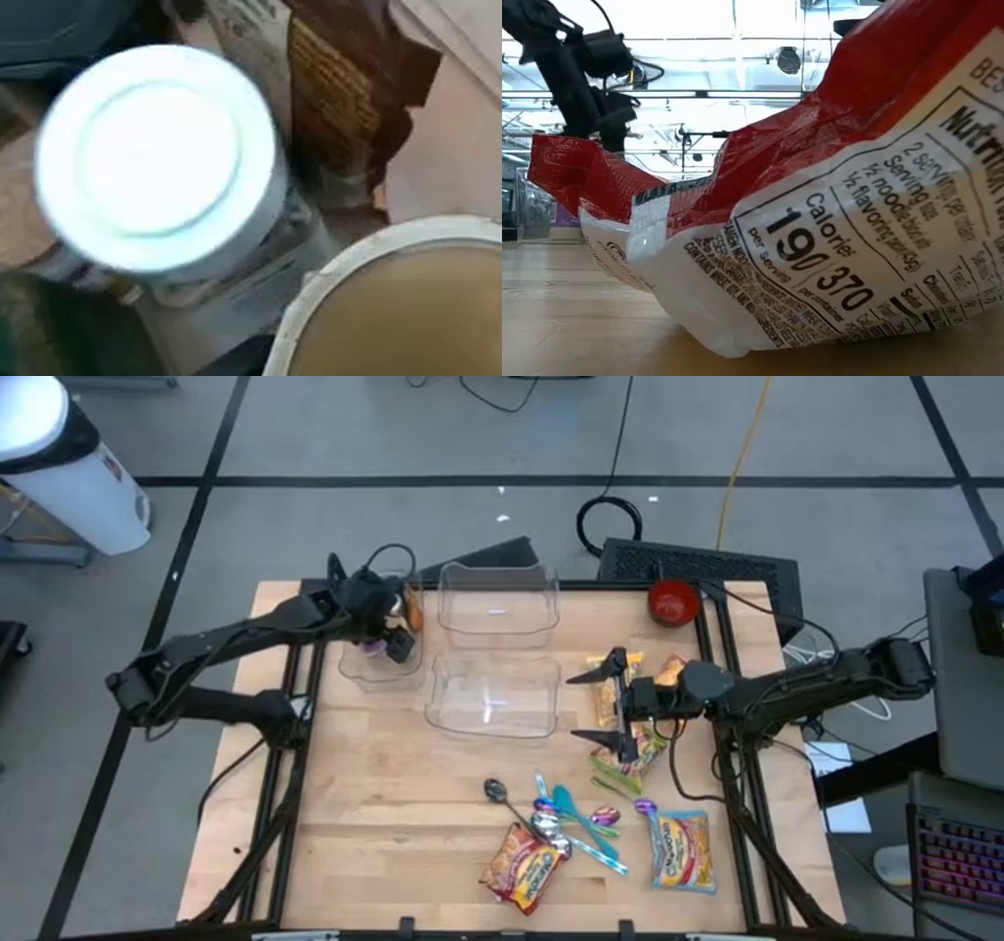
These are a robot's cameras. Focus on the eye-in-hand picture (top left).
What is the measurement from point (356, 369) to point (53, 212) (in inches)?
2.37

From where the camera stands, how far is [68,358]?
0.151 metres

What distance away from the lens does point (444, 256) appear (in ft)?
0.265

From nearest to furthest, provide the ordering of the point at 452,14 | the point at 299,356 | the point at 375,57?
the point at 299,356
the point at 375,57
the point at 452,14

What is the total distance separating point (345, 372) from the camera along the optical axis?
0.079 meters

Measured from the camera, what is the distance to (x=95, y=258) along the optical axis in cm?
10.9

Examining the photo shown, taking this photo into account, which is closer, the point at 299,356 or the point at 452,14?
the point at 299,356

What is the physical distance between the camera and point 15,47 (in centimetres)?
12.5

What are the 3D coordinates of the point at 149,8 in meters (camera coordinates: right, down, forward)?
(-0.019, -0.035, 0.129)

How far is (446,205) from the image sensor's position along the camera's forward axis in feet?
0.692

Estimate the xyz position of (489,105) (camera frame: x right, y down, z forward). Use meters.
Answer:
(0.089, -0.031, 0.220)

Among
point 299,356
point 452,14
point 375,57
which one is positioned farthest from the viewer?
point 452,14

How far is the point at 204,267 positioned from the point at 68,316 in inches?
2.76

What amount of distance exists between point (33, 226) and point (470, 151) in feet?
0.474

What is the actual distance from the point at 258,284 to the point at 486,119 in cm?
10.9

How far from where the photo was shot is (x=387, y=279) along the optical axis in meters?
0.081

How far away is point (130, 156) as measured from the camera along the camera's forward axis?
111mm

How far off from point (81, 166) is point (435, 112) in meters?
0.149

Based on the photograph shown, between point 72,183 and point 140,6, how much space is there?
1.46 inches

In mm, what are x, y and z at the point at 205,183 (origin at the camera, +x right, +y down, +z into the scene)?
(-7, -1, 108)

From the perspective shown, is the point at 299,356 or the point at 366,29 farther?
the point at 366,29

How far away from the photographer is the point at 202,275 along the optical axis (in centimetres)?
10.9
